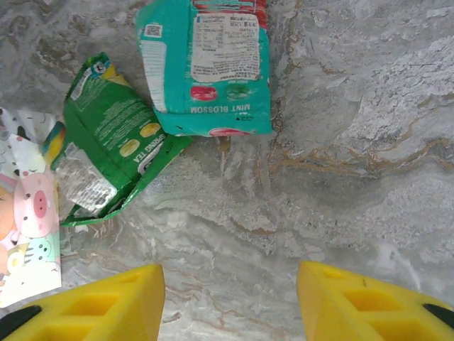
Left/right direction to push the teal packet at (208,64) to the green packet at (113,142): left.
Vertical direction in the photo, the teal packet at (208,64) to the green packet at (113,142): down.
